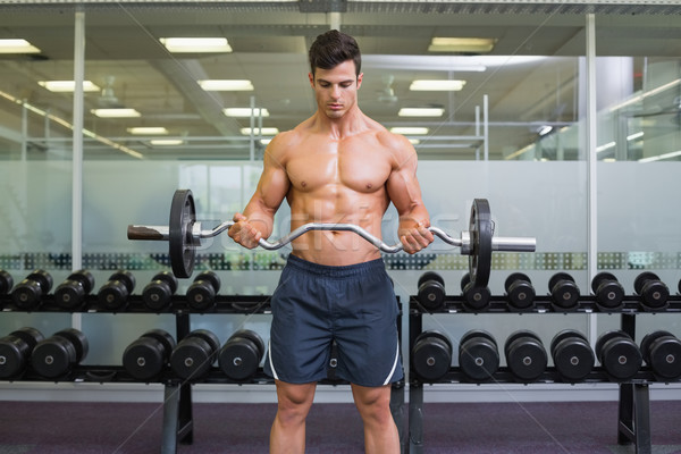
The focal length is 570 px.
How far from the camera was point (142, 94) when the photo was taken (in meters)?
3.59

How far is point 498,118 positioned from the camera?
3.61 m

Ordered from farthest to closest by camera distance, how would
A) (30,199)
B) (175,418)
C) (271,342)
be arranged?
(30,199) → (175,418) → (271,342)

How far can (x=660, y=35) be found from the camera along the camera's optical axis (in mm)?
3637

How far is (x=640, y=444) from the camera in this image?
2.47m

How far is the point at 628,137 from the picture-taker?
358 cm

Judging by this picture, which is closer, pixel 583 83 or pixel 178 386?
pixel 178 386

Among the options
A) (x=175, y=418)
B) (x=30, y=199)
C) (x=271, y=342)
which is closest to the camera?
(x=271, y=342)

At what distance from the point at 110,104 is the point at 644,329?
3.60 meters

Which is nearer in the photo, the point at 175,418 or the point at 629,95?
the point at 175,418

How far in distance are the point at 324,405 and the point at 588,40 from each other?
2751 millimetres

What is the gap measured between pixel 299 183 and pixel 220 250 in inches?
78.4

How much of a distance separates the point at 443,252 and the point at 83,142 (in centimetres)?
233

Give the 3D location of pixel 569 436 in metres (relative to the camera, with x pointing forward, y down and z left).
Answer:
(2.82, 1.03, -1.13)

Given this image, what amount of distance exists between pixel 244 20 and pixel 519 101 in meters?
1.80

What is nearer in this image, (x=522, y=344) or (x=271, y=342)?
(x=271, y=342)

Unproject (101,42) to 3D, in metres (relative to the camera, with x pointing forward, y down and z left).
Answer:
(3.59, -1.16, 1.50)

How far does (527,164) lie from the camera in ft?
11.7

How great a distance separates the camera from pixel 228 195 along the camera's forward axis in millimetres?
3570

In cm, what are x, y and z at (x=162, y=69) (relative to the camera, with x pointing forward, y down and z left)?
(362, -99, 112)

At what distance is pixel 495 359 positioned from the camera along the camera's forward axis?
2.54 metres

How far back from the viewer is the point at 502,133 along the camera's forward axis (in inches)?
142

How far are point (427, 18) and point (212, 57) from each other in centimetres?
138
